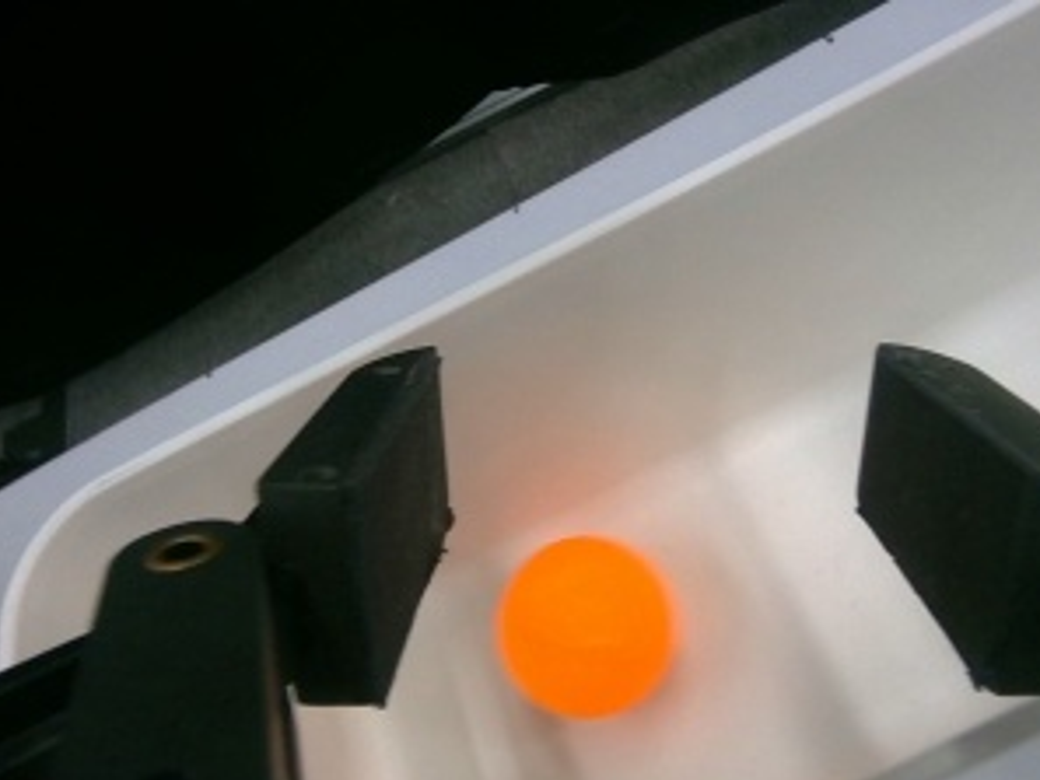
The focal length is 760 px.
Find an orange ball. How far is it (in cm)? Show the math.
Position in the image: (590, 624)
Edge pixels: (588, 536), (588, 718)
Apparent size = 718 - 536 = 182 px
Real size ≈ 4.2 cm
Distance = focal length · real size / apparent size = 760 · 4.2 / 182 = 17.5 cm
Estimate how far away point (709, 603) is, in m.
0.198
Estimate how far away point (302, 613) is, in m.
0.076
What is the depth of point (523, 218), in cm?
27.2
